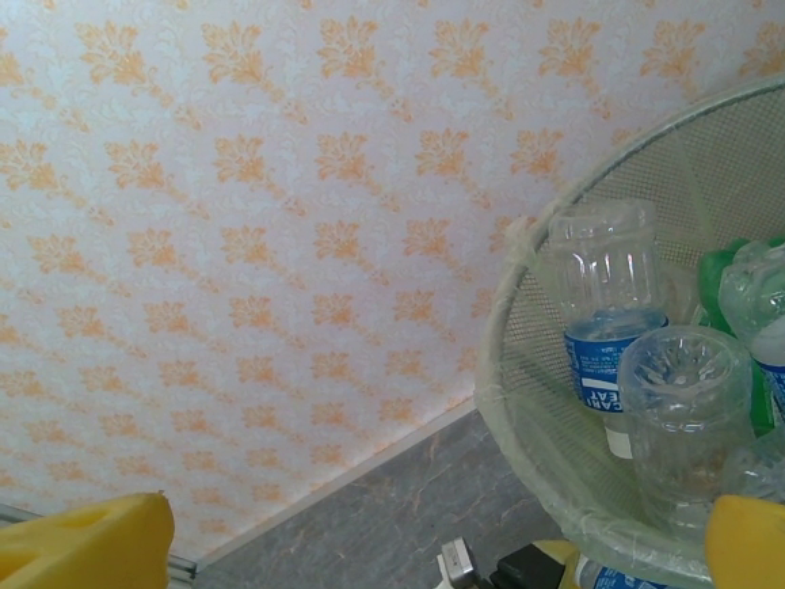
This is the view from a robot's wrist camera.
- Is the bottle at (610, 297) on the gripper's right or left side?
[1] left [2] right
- 2
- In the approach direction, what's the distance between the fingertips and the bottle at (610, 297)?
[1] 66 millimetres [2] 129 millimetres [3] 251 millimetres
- 3
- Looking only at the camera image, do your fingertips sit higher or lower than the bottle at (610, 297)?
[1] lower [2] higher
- 1
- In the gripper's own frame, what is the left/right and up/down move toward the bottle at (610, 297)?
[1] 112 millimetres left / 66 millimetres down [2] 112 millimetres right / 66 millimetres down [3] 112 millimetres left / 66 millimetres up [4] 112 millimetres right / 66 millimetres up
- 2
